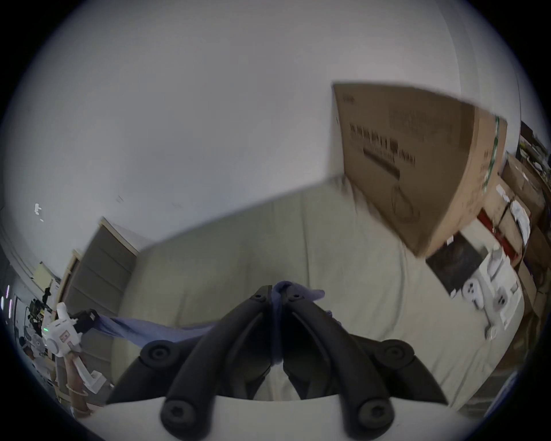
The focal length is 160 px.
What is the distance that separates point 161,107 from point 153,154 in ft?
0.715

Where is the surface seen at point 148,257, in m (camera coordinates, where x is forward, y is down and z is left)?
(0.800, 0.228, 0.789)

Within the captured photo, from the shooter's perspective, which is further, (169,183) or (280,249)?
(169,183)

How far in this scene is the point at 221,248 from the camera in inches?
26.54

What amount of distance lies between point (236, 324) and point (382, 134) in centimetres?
58.8

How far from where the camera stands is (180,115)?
49.7 cm

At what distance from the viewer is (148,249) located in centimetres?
85.8

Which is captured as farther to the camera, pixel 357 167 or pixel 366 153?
pixel 357 167

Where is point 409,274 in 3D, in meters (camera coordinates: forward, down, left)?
(0.368, 0.163, -0.407)

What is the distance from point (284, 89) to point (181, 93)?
41.1cm

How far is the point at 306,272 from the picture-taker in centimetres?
49.0

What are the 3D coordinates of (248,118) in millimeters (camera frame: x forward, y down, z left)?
(574, -415, 110)

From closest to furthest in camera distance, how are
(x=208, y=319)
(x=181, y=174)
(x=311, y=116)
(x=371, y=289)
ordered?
(x=371, y=289)
(x=208, y=319)
(x=311, y=116)
(x=181, y=174)

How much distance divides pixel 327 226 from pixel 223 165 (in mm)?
521

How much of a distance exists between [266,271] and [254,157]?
1.598 feet

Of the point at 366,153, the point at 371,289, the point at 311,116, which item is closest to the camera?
the point at 371,289

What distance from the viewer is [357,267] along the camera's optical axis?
0.449 meters

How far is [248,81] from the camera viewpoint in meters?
0.468

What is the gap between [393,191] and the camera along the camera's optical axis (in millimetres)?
455

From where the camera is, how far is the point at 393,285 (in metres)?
0.367

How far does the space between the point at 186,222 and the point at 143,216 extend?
0.930 ft

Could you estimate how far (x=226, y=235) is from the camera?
72.1 centimetres

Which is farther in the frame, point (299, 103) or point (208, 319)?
point (299, 103)
